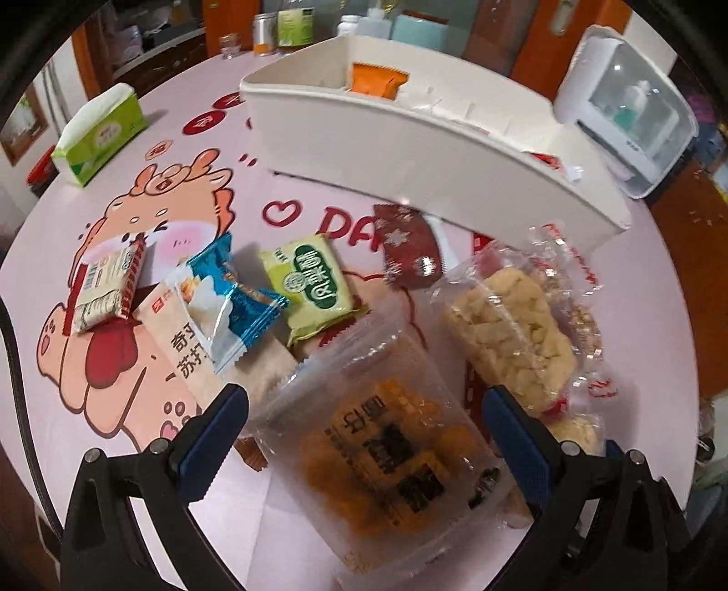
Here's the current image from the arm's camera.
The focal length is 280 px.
The spot at pixel (179, 173) closer than the spot at pixel (432, 377)? Answer: no
The spot at pixel (321, 316) closer than the spot at pixel (359, 459)? Answer: no
Depth estimate for the spot at pixel (496, 231), please. Use mm. Answer: 195
Depth estimate for the spot at pixel (275, 173), please. Use mm. Answer: 213
what is distance between the spot at pixel (321, 316) and the spot at pixel (432, 377)
Use mm. Answer: 65
What's the straight distance from the spot at pixel (298, 214) over to the spot at pixel (359, 459) in mm? Answer: 168
